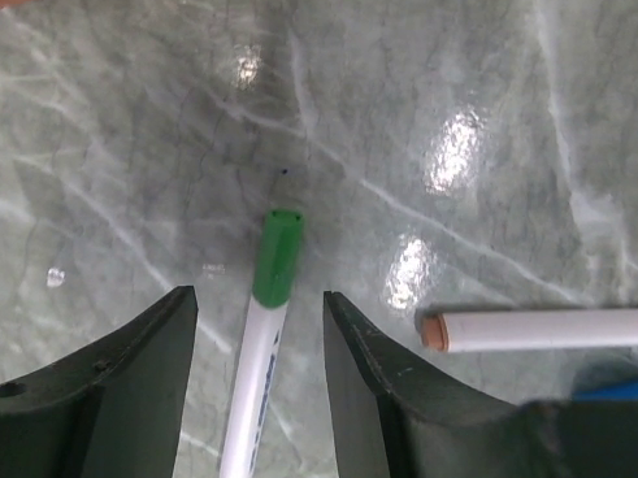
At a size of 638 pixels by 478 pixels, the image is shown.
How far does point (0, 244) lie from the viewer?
165mm

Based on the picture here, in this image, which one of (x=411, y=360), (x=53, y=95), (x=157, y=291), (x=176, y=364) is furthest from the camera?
(x=157, y=291)

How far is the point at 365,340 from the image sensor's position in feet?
0.34

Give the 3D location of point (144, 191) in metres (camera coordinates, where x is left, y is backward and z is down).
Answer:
(0.056, -0.160, -0.015)

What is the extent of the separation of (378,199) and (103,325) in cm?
10.7

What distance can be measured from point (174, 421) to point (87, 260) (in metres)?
0.07

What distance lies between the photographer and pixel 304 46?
14.6 centimetres

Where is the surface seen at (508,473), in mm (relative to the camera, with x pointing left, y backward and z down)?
(-14, -37, 17)

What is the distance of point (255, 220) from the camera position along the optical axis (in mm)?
166

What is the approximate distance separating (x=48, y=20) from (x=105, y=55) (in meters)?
0.02

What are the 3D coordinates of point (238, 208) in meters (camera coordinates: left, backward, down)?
(0.026, -0.164, -0.010)

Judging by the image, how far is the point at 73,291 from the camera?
0.17m

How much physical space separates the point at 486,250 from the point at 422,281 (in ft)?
0.08

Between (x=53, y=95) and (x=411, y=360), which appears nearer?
(x=411, y=360)

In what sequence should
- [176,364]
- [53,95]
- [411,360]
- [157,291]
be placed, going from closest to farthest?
[411,360] → [176,364] → [53,95] → [157,291]

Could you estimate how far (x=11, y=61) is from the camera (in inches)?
5.64

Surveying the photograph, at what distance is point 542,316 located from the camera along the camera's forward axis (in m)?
0.18

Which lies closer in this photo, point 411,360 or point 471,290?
point 411,360

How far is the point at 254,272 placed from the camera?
0.17m

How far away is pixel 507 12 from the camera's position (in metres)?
0.15

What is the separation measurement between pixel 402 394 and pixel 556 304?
12.8 cm

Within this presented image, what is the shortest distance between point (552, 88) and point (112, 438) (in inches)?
5.83
